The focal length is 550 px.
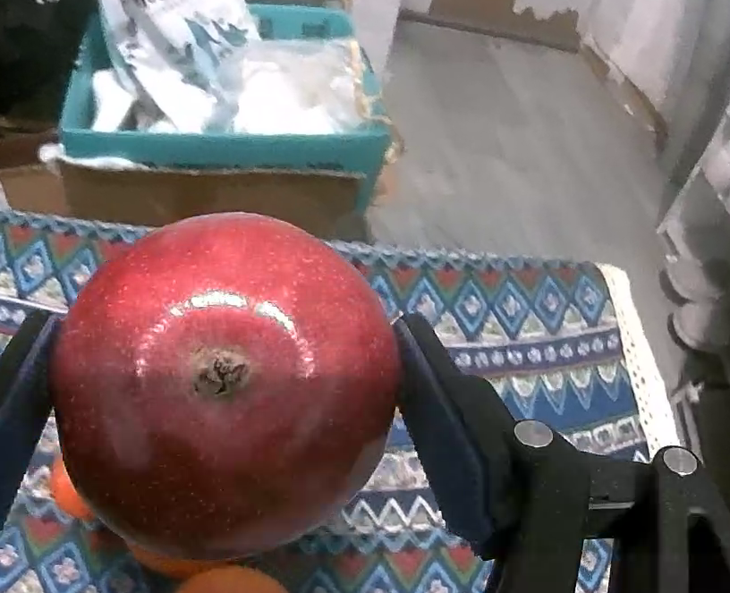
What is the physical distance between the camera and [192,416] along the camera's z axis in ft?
0.269

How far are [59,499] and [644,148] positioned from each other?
5.255 ft

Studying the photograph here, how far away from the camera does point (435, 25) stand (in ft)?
5.210

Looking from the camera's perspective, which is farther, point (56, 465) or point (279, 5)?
point (279, 5)

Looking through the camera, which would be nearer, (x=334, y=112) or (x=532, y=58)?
(x=334, y=112)

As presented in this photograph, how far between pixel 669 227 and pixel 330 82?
3.249 feet

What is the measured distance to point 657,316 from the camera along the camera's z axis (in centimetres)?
103.4

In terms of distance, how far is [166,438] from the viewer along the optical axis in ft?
0.267

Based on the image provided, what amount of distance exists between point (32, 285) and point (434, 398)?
348 millimetres

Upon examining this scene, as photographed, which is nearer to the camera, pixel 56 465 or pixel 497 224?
pixel 56 465

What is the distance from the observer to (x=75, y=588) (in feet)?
0.829

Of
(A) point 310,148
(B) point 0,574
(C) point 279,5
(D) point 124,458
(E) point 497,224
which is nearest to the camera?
(D) point 124,458

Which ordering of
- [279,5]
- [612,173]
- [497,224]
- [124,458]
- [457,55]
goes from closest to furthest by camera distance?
[124,458], [279,5], [497,224], [612,173], [457,55]

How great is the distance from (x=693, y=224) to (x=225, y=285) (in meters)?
1.293

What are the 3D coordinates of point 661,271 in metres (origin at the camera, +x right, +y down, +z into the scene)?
(0.674, -0.019, 1.120)

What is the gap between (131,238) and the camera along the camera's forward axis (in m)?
0.375

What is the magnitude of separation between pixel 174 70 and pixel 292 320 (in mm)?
553

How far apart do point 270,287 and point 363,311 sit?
1.8 centimetres

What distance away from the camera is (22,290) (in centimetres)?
33.8

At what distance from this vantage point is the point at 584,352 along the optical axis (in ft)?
1.365

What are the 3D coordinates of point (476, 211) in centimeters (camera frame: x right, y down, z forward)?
(22.6, -16.1, 108.8)

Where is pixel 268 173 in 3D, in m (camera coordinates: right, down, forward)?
(-0.100, -0.129, 0.560)

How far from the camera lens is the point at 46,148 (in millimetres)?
496
